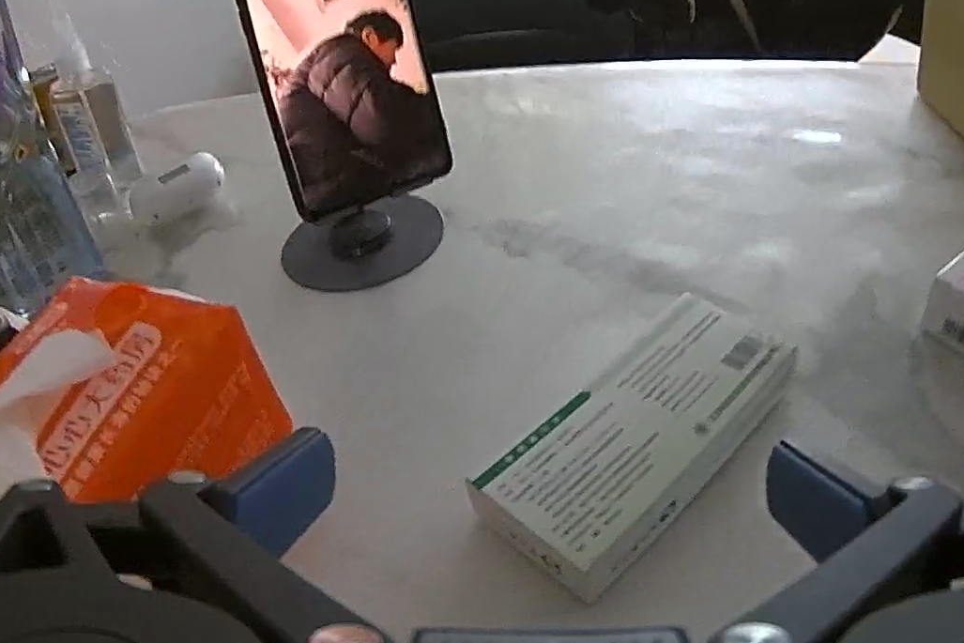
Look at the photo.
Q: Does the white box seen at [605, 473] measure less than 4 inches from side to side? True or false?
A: True
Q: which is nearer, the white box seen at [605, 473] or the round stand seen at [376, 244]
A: white box
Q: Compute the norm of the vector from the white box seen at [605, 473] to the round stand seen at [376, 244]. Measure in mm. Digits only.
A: 191
